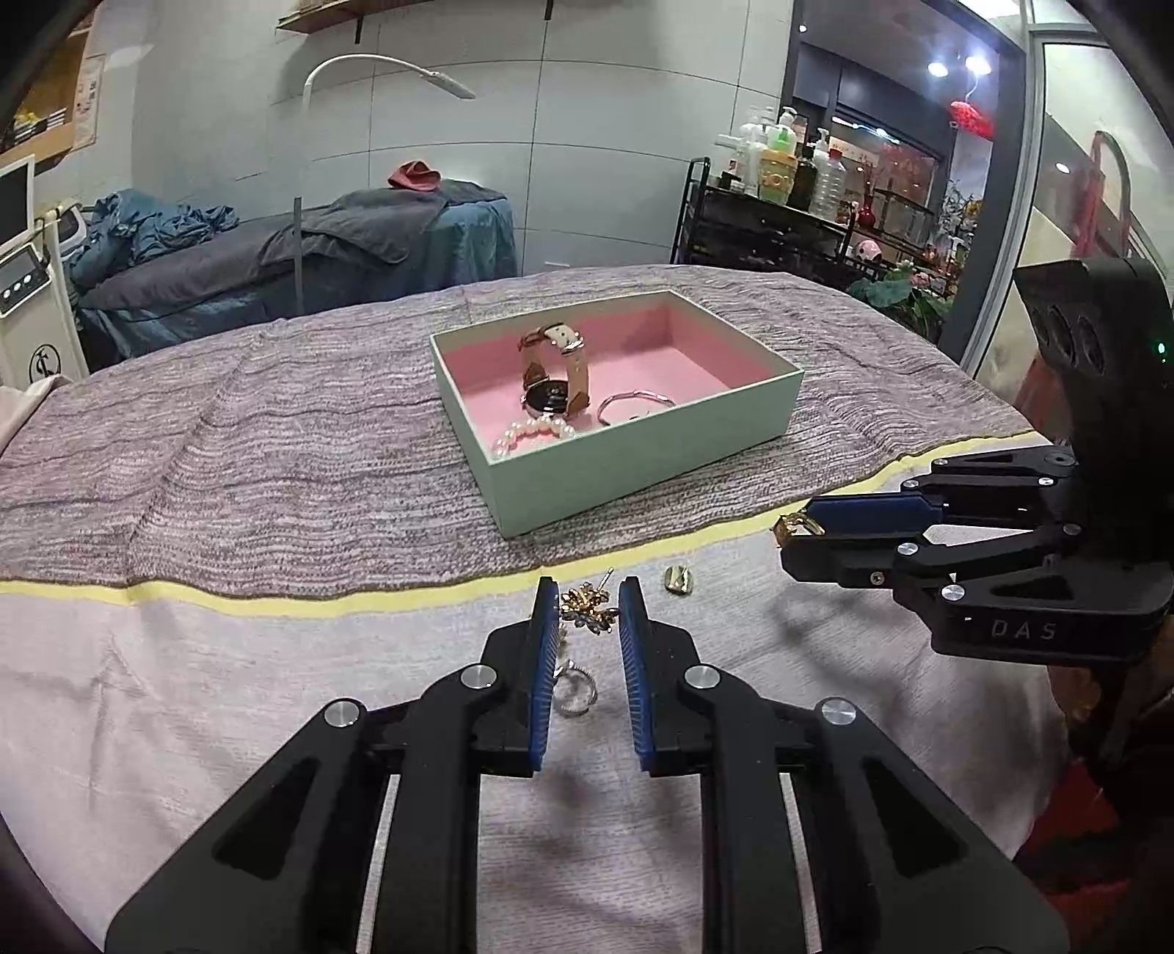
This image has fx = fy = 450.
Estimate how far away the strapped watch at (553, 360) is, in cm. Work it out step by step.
Physical size: about 5.8 cm
Edges: (552, 325), (556, 416)
Size in pixels = sqrt((556 - 552)^2 + (416 - 325)^2) = 91 px
Depth = focal length * physical size / size in pixels = 450 * 5.8 / 91 = 28.7 cm
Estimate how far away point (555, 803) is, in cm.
12.2
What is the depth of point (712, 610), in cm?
18.7
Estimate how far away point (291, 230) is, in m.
0.683
